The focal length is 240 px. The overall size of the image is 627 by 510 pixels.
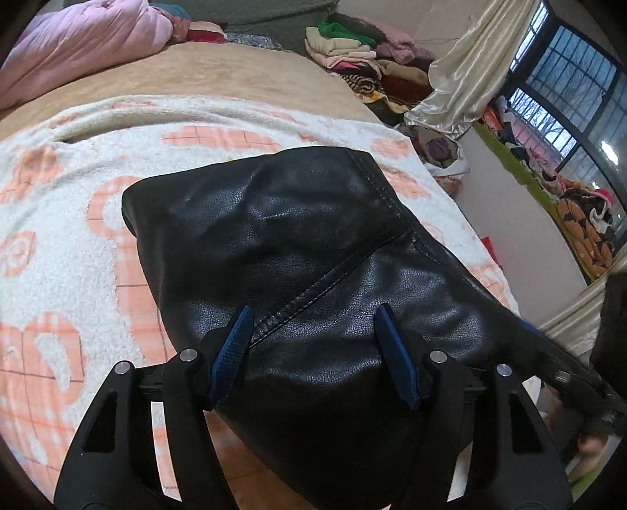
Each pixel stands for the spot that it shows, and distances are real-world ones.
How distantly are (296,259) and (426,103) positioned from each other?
1.81 m

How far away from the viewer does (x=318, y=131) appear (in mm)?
435

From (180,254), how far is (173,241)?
13mm

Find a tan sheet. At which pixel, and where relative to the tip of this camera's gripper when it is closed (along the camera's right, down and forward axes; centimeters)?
(220, 74), offset (-26.7, -54.2, 39.1)

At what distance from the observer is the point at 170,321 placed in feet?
0.38

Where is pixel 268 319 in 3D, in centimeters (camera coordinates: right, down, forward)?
(-2.3, 3.4, 11.7)

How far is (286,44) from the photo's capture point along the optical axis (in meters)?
1.23

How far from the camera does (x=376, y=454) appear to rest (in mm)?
82

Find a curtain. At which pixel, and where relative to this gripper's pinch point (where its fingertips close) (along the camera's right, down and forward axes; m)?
(470, 74), offset (1.064, -1.226, 0.906)

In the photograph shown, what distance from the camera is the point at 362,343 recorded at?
11.0 cm

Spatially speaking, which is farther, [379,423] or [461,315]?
[461,315]

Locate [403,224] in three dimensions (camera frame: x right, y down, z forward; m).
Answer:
(0.060, -0.018, 0.154)

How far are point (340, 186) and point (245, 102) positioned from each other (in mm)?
390

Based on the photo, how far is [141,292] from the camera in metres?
0.16

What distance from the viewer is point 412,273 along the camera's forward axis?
0.14m

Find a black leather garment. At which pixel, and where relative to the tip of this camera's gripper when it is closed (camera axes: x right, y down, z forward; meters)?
[297,251], offset (-0.009, -0.035, 0.008)

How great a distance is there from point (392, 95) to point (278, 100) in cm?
121.8

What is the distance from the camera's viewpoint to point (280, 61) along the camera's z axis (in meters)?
0.88

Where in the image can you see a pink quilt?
(78, 42)

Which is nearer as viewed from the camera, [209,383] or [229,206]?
[209,383]

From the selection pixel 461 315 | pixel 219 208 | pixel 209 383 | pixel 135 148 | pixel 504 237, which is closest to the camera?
pixel 209 383
